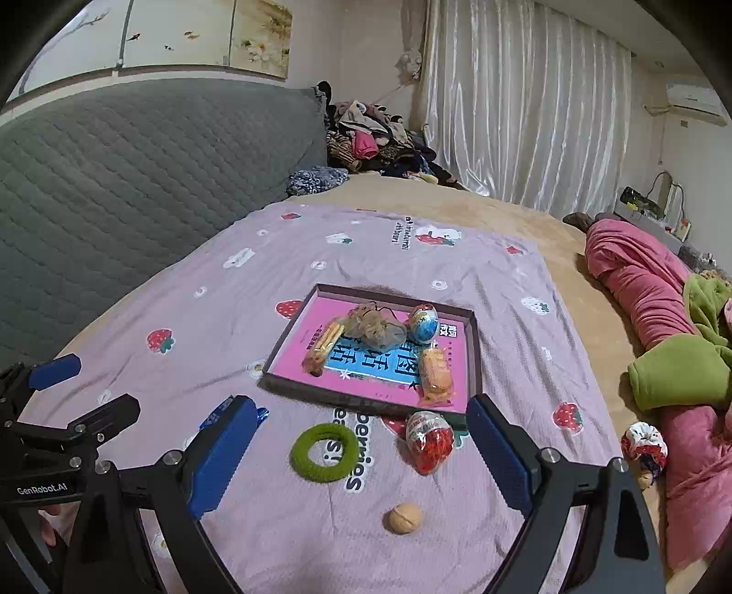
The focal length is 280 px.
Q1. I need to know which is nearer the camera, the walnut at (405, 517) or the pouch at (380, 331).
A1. the walnut

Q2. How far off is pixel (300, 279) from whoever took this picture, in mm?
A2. approx. 589 millimetres

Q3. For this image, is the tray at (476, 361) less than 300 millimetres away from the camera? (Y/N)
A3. N

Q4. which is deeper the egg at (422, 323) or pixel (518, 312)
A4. pixel (518, 312)

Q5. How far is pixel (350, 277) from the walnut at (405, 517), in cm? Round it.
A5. approx. 48 centimetres

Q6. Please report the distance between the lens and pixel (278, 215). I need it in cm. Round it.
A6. approx. 87 centimetres

